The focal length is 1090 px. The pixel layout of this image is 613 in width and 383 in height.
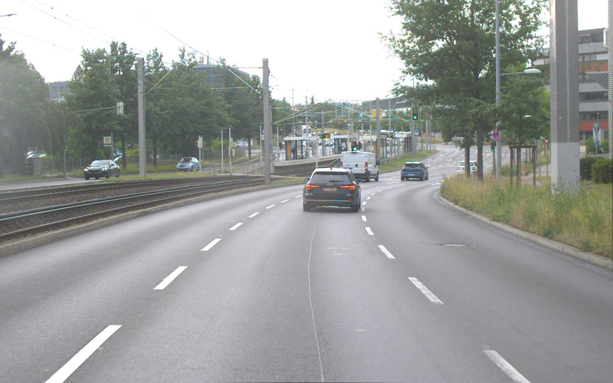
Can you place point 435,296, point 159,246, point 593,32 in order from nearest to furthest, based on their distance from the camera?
point 435,296 < point 159,246 < point 593,32

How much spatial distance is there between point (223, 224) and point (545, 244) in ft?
26.9

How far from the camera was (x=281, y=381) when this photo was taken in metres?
7.85

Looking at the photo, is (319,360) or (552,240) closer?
(319,360)

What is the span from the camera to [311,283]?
14.2 metres

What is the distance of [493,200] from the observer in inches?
1301

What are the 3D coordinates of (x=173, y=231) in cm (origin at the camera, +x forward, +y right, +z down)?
(2361, -282, 95)

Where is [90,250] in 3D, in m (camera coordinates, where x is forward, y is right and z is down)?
(18.73, -3.66, 1.06)

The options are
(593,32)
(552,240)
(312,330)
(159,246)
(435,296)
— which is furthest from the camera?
(593,32)

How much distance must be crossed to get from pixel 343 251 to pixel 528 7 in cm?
3187

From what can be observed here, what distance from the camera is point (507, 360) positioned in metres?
8.87

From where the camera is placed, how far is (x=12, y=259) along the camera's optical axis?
55.0 ft

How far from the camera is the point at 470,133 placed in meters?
63.9

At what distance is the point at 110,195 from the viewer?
142 ft

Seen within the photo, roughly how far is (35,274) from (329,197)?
1974 centimetres

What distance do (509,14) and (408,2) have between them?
4445mm

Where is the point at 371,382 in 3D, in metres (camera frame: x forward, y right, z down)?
(7.87, 0.48, 1.40)

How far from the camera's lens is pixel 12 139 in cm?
7768

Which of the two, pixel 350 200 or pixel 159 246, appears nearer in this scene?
pixel 159 246

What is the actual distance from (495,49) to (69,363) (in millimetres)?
39267

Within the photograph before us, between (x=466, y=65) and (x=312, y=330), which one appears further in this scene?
(x=466, y=65)

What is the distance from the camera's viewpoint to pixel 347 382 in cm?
789

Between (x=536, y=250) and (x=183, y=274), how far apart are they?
7.94 meters
